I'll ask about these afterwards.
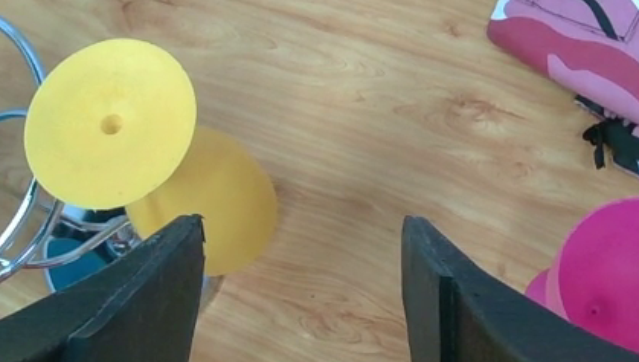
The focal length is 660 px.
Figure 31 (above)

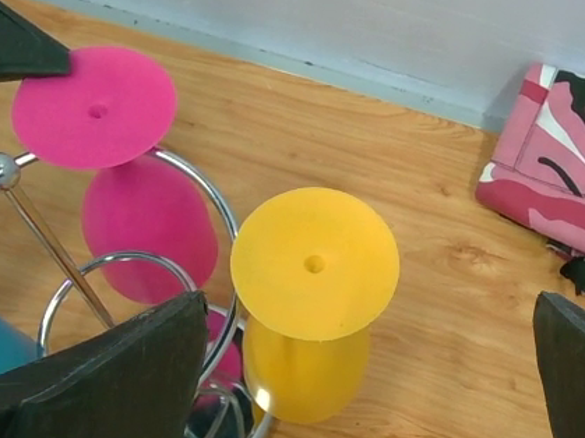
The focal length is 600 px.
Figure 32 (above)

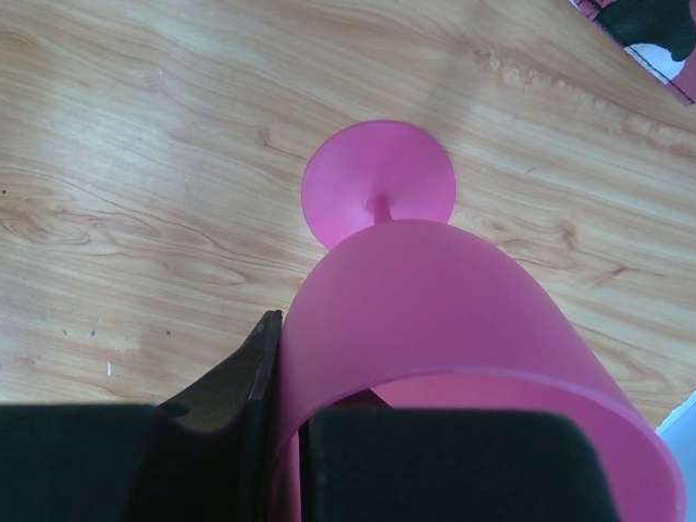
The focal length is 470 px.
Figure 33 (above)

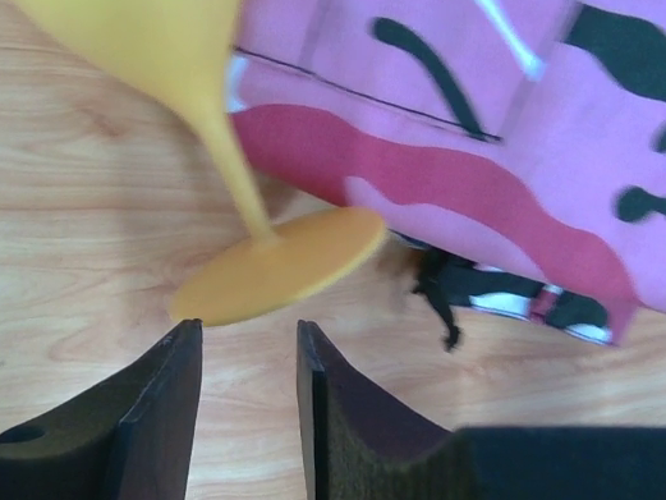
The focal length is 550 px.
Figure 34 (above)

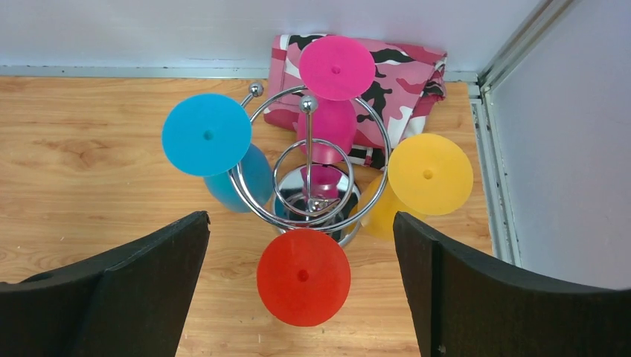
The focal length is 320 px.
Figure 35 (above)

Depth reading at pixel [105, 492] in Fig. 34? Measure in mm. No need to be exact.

61

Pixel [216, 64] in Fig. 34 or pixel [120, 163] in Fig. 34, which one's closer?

pixel [216, 64] in Fig. 34

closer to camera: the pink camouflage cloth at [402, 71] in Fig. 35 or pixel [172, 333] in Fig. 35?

pixel [172, 333] in Fig. 35

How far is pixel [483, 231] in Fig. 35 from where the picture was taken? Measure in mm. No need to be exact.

506

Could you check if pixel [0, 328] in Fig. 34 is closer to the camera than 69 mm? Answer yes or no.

No

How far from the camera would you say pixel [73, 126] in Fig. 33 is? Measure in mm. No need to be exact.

205

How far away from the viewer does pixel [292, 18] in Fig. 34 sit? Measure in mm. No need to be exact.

162

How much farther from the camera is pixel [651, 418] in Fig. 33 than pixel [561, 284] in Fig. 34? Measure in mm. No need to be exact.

96

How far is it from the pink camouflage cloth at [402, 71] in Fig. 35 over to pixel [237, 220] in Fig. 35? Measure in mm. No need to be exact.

349

